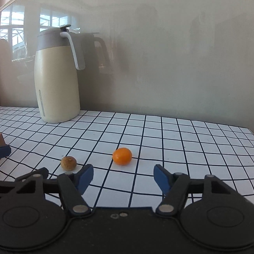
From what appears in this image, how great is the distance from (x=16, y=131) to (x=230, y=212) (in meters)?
0.477

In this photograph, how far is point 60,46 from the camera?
0.308 m

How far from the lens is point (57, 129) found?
1.180 ft

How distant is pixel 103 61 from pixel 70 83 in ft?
0.419

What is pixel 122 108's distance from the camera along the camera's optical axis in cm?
47.6

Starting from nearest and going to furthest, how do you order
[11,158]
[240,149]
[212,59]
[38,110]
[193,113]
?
[11,158], [240,149], [212,59], [193,113], [38,110]

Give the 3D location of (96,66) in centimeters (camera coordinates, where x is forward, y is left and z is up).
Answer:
(42.8, 9.5, 19.2)

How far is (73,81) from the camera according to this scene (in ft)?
1.217

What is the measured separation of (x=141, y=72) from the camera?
0.414 meters

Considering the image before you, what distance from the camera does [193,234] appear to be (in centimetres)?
3.8

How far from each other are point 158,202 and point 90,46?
44.9 centimetres

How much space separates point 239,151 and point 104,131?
1.148ft

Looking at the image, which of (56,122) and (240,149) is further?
(56,122)

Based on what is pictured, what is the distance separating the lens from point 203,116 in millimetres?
433

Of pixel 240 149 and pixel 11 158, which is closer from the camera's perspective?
pixel 11 158

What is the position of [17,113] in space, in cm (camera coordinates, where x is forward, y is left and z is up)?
(45.8, 43.0, 5.9)

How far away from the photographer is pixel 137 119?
1.359ft
